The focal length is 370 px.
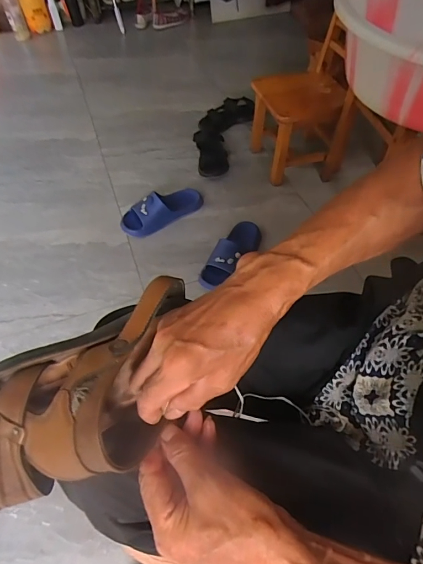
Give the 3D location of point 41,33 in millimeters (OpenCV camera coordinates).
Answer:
(-1023, -1491, 2243)

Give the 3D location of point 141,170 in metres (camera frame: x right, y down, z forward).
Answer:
(-0.260, -0.415, 1.387)

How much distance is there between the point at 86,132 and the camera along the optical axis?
1598 millimetres

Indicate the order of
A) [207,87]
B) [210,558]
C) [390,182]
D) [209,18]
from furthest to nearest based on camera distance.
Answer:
[209,18], [207,87], [390,182], [210,558]

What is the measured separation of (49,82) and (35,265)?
46.01 inches

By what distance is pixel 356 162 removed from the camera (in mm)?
1365

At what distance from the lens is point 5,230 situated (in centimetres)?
120.0

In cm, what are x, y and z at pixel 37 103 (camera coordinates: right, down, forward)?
(-79.4, -81.7, 170.8)

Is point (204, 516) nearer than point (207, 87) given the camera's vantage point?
Yes

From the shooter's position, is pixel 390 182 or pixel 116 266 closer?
pixel 390 182

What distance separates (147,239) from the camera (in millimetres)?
1178

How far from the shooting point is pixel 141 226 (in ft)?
3.871

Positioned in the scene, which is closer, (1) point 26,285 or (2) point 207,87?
(1) point 26,285

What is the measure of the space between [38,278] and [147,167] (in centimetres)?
58.0

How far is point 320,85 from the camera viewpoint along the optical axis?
121.2 cm

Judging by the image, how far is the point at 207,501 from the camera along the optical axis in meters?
0.282

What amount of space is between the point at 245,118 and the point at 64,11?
5.268ft

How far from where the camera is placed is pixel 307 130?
4.508 feet

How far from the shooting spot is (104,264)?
113.9 centimetres

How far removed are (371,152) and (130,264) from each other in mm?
951

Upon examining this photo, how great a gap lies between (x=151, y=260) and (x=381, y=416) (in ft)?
2.761

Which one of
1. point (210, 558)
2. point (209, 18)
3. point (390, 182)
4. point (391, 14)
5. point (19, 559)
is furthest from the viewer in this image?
point (209, 18)

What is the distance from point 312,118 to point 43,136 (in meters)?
1.105
